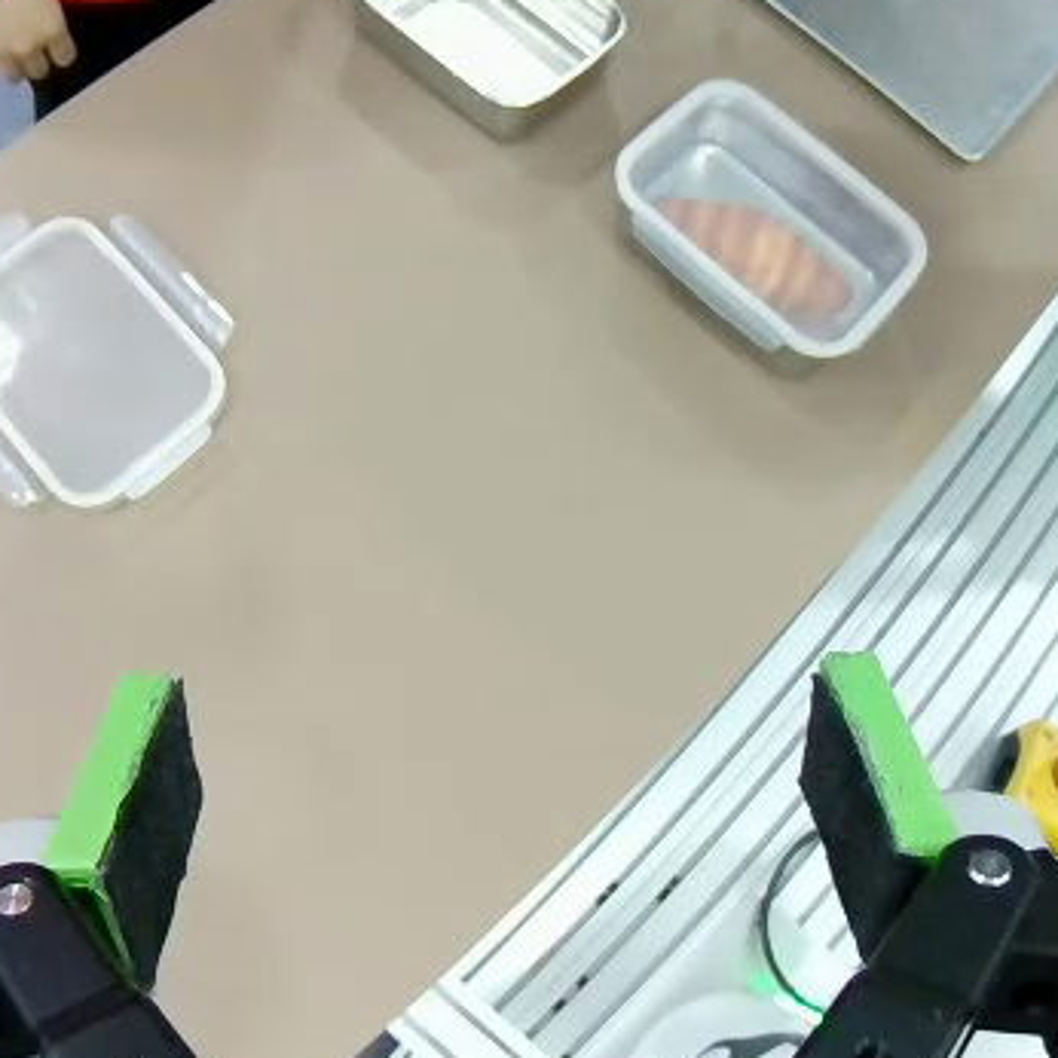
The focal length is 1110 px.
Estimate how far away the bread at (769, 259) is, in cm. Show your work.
Physical size ≈ 11.8 cm
Edges: (698, 202), (834, 311)
Size in the image = sqrt((834 - 698)^2 + (311 - 202)^2) = 174 px
Distance = focal length * physical size / size in the image = 1110 * 11.8 / 174 = 75.3 cm
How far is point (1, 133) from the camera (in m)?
1.780
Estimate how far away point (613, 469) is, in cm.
67.1
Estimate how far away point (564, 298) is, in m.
0.713
